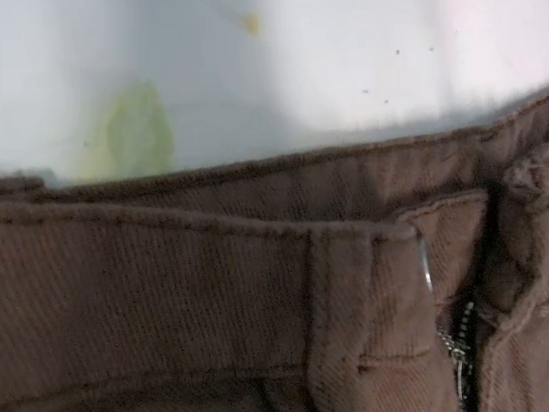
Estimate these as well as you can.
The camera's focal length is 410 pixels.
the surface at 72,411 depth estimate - 76 mm
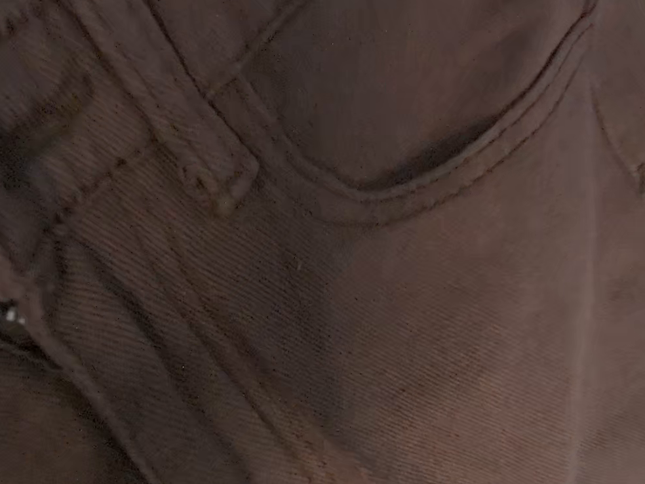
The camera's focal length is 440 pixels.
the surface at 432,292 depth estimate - 132 mm
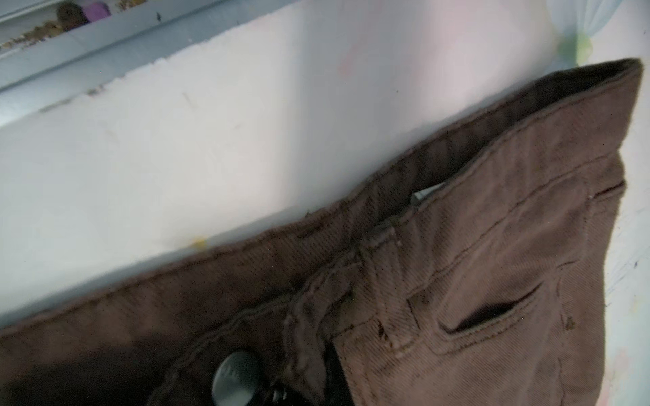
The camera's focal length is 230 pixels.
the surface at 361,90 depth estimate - 91 mm
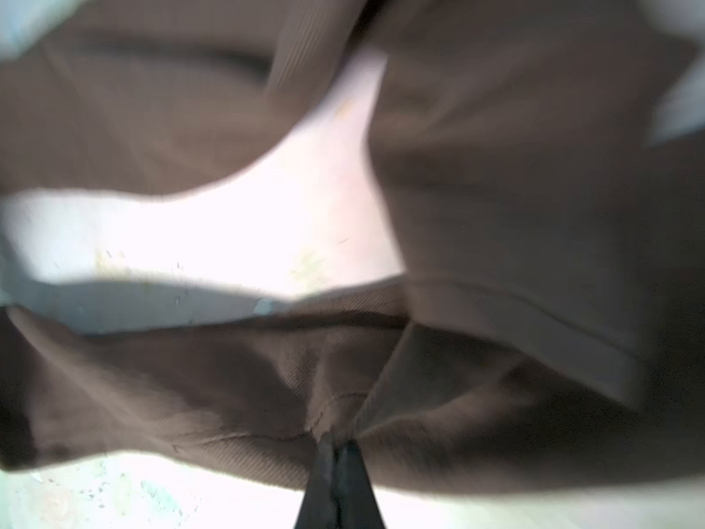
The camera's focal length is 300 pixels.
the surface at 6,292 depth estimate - 232 mm
